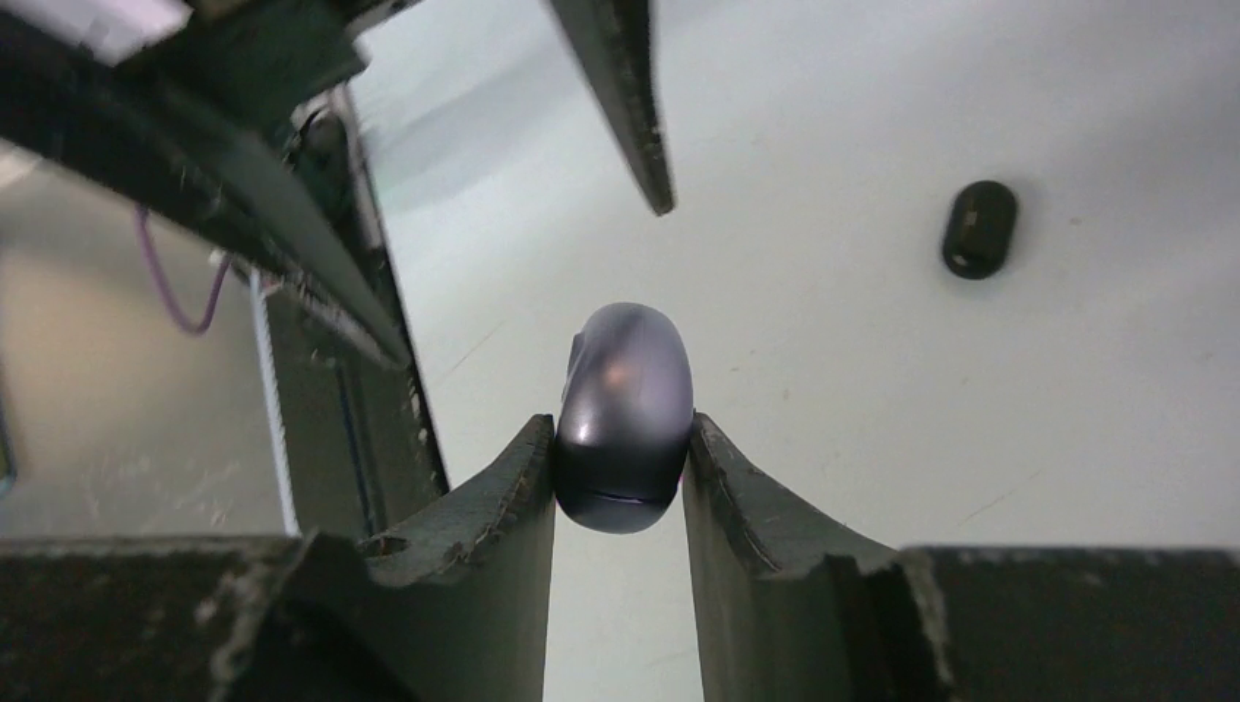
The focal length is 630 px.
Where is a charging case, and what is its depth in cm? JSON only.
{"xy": [626, 410], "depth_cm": 12.2}
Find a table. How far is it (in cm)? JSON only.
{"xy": [878, 367], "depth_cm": 40.1}
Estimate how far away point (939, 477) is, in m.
0.373
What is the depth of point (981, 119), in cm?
43.1
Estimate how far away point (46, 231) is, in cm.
65.2
